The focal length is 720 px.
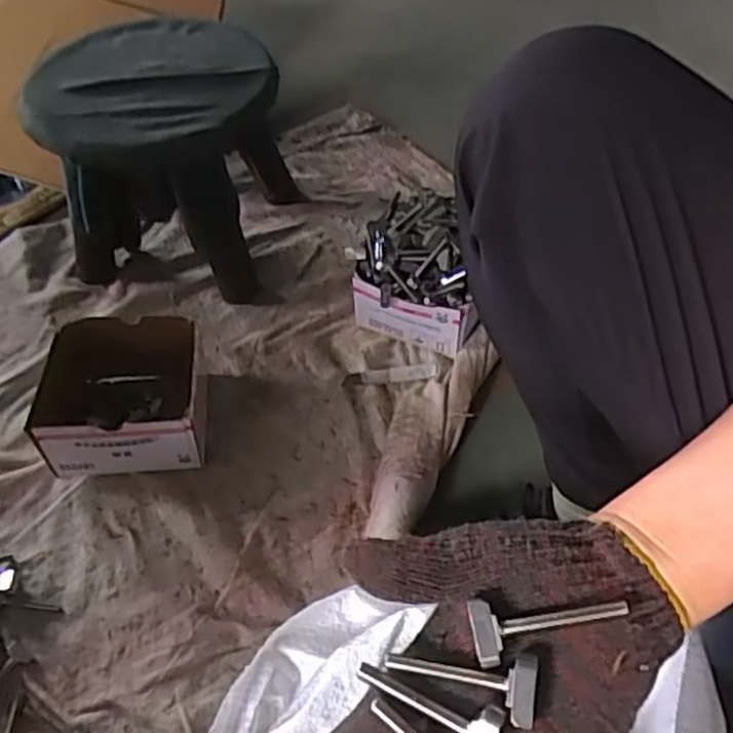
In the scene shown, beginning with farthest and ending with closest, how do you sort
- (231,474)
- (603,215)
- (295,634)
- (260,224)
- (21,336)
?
(260,224) > (21,336) > (231,474) > (295,634) > (603,215)

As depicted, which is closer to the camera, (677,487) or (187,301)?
(677,487)

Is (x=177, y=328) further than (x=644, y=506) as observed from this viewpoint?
Yes

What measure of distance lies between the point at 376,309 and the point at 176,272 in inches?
10.95

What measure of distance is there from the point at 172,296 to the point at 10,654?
0.426 meters

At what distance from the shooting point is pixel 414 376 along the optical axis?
768 mm

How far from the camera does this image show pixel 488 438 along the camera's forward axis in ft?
2.336

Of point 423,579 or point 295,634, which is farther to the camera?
point 295,634

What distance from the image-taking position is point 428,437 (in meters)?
0.699

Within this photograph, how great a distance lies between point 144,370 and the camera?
2.568 ft

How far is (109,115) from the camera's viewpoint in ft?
2.346

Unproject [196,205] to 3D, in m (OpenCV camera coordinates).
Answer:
(-0.190, -0.180, 0.801)

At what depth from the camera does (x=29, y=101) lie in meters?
0.738

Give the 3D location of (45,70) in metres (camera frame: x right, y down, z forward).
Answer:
(-0.344, -0.318, 0.768)

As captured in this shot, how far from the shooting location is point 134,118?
2.336 ft

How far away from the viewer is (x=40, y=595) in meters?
0.643

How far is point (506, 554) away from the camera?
297mm

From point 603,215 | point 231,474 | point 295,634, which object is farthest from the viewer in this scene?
point 231,474

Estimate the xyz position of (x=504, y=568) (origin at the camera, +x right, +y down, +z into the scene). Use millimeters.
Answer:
(57, 83, 295)

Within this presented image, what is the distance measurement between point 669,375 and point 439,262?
417mm

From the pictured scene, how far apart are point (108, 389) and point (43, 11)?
686mm

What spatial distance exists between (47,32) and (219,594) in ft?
3.070

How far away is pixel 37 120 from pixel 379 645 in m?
0.628
